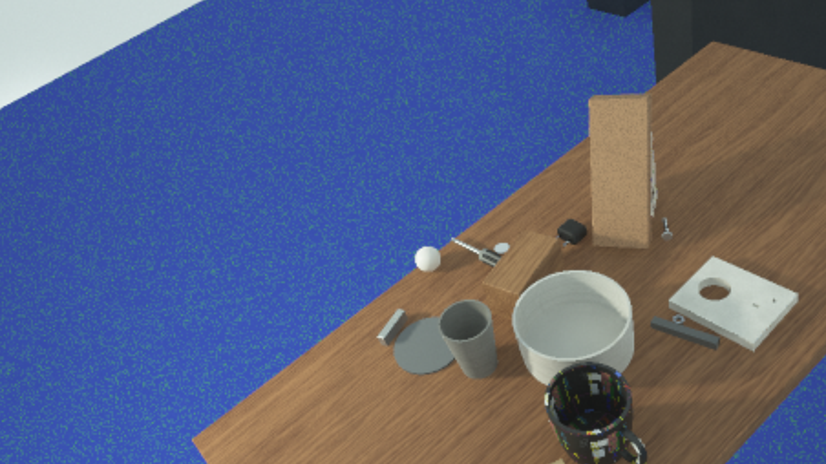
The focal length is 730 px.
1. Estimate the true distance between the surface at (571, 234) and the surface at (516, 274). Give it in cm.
roughly 14 cm
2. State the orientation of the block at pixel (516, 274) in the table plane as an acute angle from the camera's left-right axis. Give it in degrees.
roughly 53°
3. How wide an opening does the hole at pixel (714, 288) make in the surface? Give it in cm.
roughly 4 cm
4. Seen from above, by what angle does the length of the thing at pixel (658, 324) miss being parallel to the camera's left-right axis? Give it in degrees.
roughly 38°
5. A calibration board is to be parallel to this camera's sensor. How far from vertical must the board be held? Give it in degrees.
roughly 39°
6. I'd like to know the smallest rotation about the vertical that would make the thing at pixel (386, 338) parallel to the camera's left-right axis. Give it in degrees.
roughly 57°
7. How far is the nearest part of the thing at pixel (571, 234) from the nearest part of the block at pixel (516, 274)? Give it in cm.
roughly 3 cm
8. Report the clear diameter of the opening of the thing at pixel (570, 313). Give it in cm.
roughly 14 cm
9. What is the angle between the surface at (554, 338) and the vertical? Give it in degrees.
roughly 90°
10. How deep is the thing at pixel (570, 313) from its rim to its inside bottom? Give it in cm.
roughly 6 cm
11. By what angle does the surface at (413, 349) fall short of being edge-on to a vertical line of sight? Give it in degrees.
roughly 90°
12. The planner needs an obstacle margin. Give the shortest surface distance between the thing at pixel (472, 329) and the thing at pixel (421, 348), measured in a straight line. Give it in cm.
roughly 1 cm
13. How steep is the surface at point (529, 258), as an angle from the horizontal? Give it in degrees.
roughly 1°
